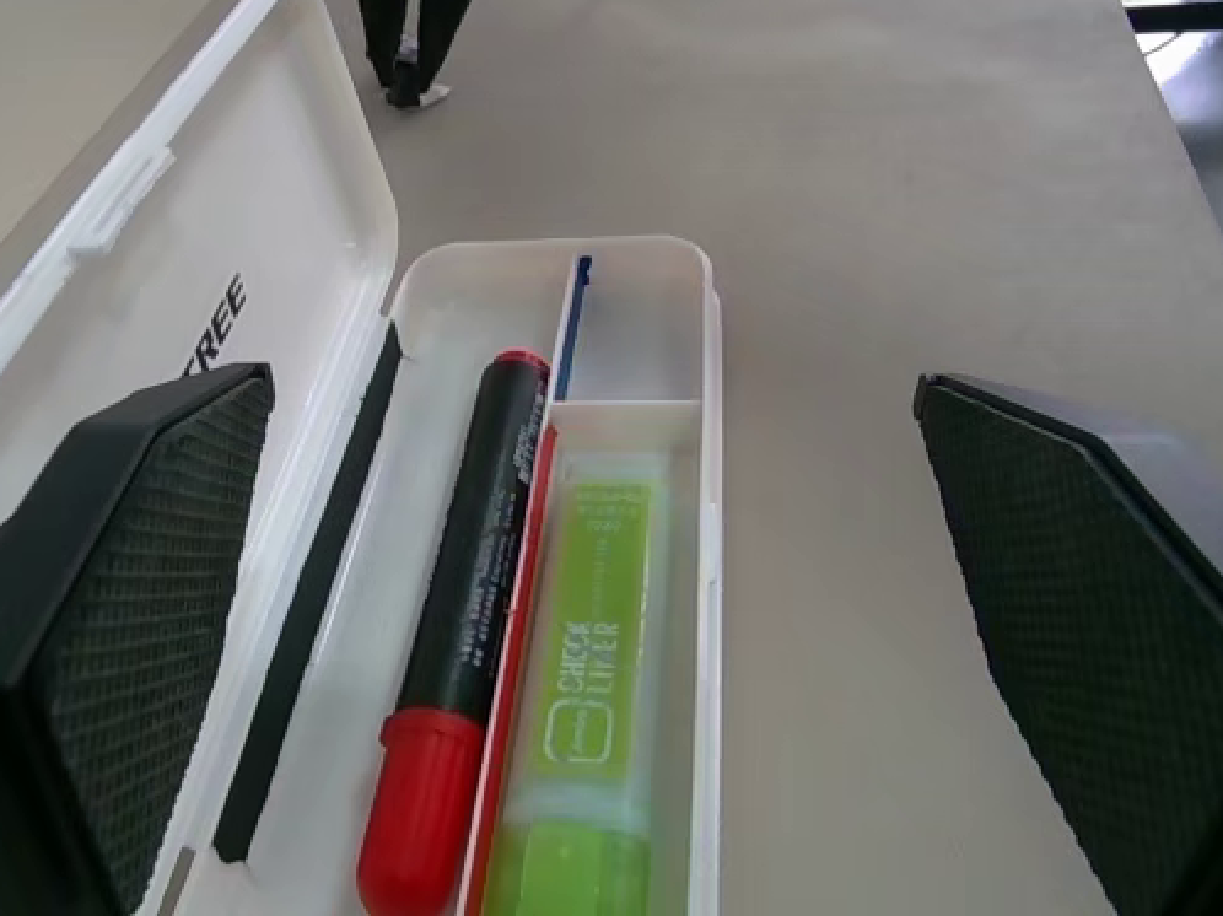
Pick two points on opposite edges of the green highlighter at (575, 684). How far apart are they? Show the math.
True span ≈ 2.2 cm
Endpoints: (527, 682), (657, 690)
Span in the image = sqrt((657 - 527)^2 + (690 - 682)^2) = 130 px
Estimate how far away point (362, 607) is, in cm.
19.9
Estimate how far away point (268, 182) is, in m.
0.197
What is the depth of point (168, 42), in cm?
39.2
